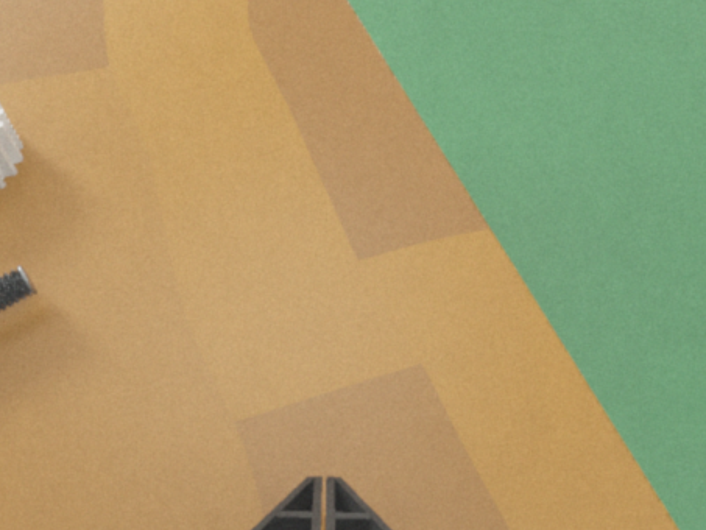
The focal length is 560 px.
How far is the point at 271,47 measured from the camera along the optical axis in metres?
0.234

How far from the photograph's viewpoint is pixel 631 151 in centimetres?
154.8

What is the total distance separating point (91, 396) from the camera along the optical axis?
15.0cm

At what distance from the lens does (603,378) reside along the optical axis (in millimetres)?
1187

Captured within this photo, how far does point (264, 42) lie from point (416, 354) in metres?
0.151

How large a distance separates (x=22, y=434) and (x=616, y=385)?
48.17 inches

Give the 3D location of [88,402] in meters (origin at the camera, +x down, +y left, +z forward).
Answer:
(0.037, 0.071, 0.149)

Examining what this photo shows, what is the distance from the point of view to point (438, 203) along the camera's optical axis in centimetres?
19.6

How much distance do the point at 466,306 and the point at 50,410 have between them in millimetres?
121

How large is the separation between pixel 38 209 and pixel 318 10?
5.87 inches

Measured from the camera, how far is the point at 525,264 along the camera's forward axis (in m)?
1.321

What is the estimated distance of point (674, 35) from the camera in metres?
1.855

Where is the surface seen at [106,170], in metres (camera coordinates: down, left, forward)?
(-0.033, 0.086, 0.192)

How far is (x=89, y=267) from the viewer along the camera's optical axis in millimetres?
171

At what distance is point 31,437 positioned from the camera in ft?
0.471

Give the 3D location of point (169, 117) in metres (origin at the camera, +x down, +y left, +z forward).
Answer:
(-0.056, 0.069, 0.207)
